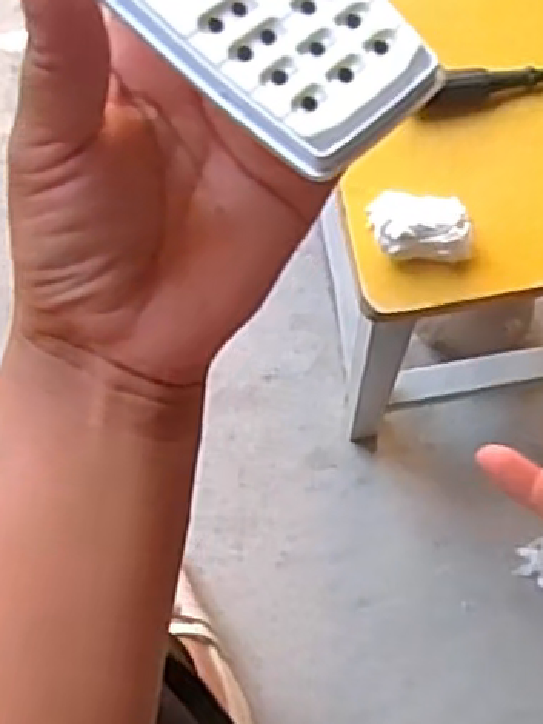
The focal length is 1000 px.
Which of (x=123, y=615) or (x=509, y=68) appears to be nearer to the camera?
(x=123, y=615)

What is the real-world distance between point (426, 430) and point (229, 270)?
1.949 feet

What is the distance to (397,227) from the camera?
42.8 cm

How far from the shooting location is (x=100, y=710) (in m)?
0.292

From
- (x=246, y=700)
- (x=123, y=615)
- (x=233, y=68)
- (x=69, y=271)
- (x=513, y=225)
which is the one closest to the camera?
(x=233, y=68)

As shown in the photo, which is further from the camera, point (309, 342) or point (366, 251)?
point (309, 342)

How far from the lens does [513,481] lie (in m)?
0.362

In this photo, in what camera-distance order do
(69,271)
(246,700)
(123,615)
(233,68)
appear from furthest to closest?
(246,700)
(123,615)
(69,271)
(233,68)

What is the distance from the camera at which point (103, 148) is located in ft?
0.819

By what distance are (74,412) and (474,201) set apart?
24.0 centimetres

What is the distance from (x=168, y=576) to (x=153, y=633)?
17 millimetres

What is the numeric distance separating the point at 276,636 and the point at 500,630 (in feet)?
0.599

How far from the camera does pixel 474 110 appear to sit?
0.460m

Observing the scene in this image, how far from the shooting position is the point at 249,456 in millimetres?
871

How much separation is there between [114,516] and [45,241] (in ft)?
0.263

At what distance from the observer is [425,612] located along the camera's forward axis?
32.77 inches

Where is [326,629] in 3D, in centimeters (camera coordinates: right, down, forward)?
(4.6, 21.7, 83.5)

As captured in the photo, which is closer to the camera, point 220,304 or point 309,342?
point 220,304

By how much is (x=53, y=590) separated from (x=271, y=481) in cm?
58.9

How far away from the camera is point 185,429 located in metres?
0.297

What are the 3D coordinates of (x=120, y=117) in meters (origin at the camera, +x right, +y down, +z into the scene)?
(-0.039, -0.064, 0.257)

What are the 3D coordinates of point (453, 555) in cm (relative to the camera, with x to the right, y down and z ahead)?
(15.0, 15.9, 83.6)

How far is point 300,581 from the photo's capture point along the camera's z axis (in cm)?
84.6
